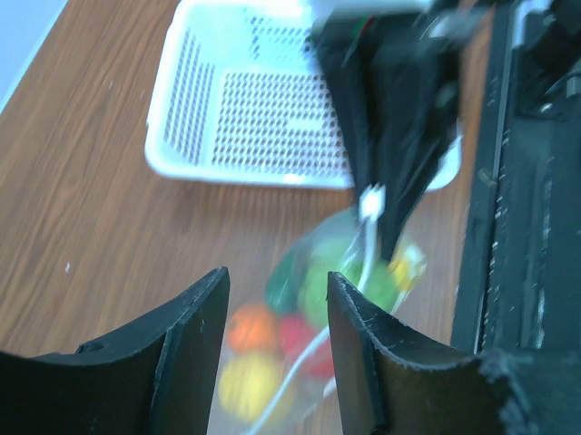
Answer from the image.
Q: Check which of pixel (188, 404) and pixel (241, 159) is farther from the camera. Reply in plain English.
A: Pixel (241, 159).
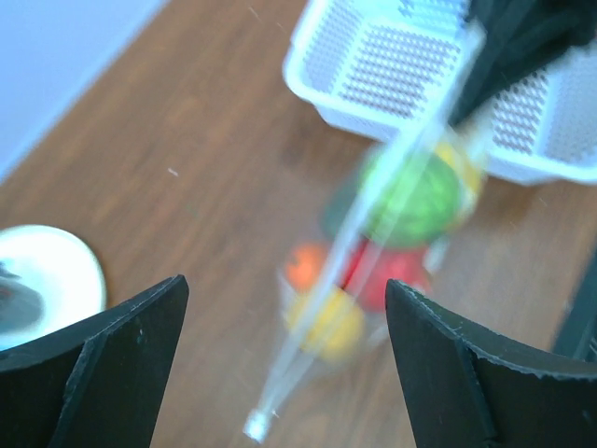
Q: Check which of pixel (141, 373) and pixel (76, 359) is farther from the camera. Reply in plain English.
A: Pixel (141, 373).
